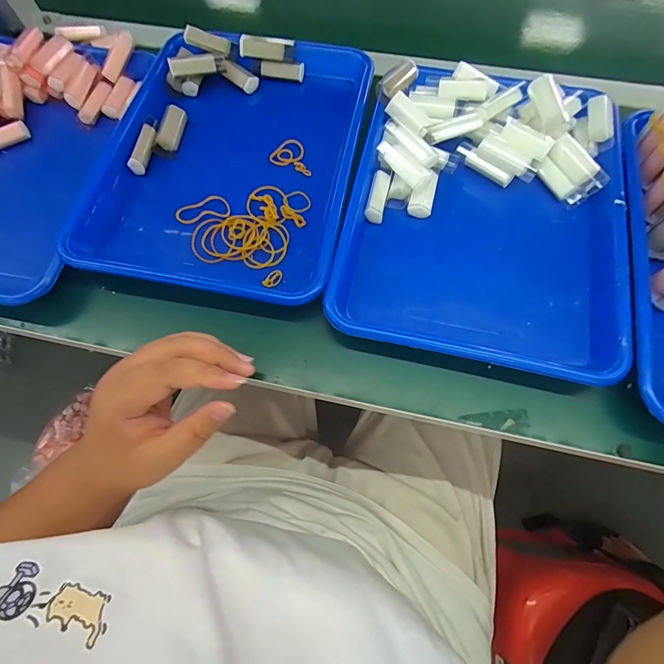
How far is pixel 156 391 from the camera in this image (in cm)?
23.4

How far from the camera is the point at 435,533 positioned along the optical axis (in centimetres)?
41.9

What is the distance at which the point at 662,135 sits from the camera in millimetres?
342

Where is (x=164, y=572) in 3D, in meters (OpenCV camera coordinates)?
(-0.104, 0.149, 0.231)

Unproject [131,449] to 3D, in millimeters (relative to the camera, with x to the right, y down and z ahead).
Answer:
(-133, 78, 247)

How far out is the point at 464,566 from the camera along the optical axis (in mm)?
415

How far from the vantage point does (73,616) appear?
8.16 inches

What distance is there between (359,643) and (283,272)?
0.282 m

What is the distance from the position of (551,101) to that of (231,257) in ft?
1.113

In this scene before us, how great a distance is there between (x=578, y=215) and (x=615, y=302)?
0.104m

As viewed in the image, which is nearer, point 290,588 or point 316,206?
point 290,588

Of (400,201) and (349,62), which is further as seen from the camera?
(349,62)

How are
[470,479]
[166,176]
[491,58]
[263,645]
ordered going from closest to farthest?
1. [263,645]
2. [166,176]
3. [470,479]
4. [491,58]

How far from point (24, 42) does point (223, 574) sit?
1.865 feet

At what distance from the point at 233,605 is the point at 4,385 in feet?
4.716

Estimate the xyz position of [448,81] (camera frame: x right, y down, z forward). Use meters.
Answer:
(0.121, -0.261, 0.387)

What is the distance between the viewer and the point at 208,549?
0.844ft

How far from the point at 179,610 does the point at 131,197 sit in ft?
1.207

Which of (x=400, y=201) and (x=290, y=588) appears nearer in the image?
(x=290, y=588)

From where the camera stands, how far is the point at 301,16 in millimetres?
1397

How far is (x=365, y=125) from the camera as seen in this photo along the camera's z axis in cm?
38.4

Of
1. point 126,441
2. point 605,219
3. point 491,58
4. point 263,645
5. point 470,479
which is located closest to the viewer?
point 263,645

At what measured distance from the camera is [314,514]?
0.399 meters
